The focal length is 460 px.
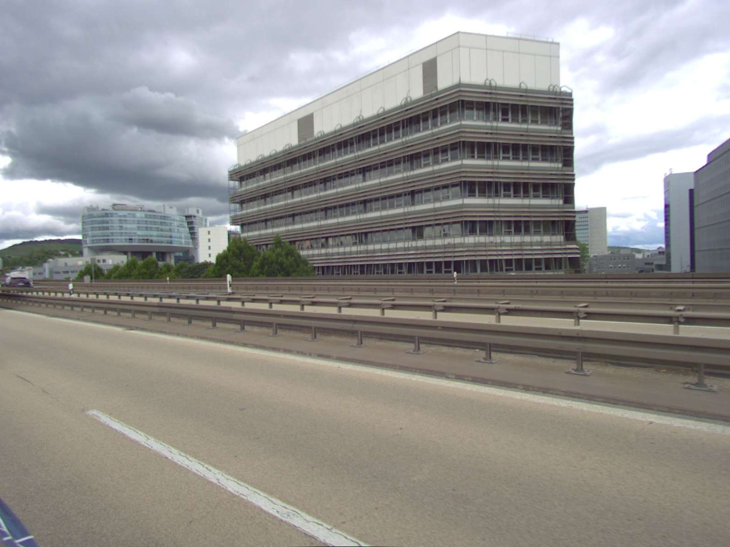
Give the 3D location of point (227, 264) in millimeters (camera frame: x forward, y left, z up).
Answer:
(51300, 15596, 1041)

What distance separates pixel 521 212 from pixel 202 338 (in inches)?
1895

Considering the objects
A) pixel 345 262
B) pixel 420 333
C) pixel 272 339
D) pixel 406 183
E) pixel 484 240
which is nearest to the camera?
pixel 420 333

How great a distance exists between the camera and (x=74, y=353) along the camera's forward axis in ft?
30.8

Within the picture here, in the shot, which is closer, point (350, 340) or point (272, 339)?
point (350, 340)

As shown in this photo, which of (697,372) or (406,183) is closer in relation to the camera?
(697,372)

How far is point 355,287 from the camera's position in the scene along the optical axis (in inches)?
1096

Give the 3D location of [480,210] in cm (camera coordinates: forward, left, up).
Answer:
(4998, -1251, 669)

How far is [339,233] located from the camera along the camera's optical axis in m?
64.2

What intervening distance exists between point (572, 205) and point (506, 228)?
27.9ft

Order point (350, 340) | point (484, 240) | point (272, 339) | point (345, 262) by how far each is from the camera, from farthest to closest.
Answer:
point (345, 262) > point (484, 240) > point (272, 339) > point (350, 340)

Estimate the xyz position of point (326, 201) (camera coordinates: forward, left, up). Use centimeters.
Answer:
(6796, 583, 1052)

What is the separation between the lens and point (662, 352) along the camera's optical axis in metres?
5.44

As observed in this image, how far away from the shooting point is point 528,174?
2103 inches

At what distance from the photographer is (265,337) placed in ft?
34.4

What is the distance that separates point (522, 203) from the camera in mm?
53176

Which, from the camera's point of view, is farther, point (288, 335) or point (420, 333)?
point (288, 335)

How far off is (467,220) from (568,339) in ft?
147

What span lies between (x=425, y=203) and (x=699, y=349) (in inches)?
1990

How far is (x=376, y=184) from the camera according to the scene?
58.6m

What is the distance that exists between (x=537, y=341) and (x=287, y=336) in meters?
5.90

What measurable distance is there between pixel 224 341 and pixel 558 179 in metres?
51.4

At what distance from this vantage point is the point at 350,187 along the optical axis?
6405cm
